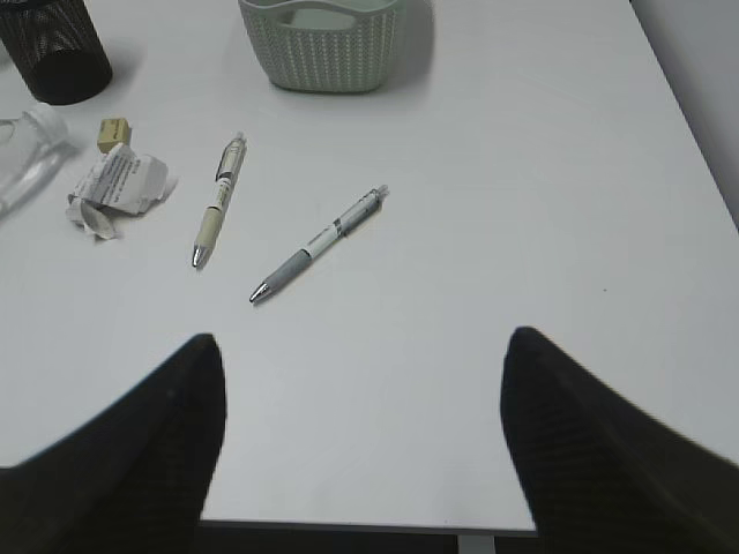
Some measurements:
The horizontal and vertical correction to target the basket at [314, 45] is four centimetres to the left and four centimetres up.
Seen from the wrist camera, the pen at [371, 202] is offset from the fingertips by one centimetre to the right.
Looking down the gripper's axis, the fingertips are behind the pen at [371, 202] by thirty-two centimetres.
